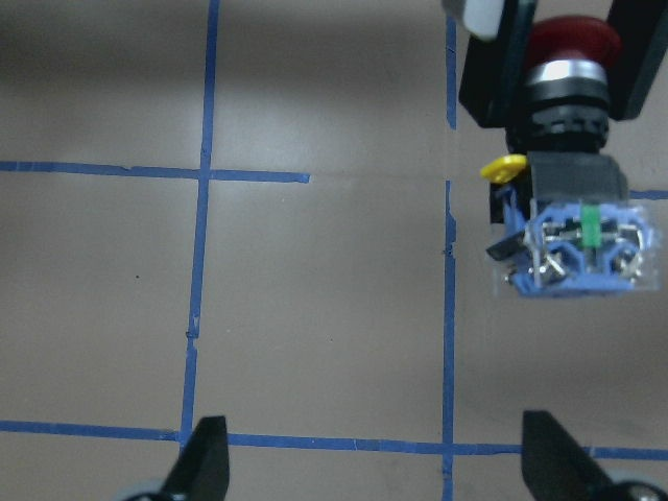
In camera coordinates, point x=463, y=402 has a depth of 18 inches.
Point x=187, y=60 is at a depth of 19 inches.
As far as I can tell, point x=252, y=454 is 17 inches from the camera.
The distance between the lens and point x=65, y=93 is 19 inches.
Point x=57, y=294 lies at roughly 18 inches from the camera.
The z-distance from the camera to point x=217, y=331 is 18 inches.
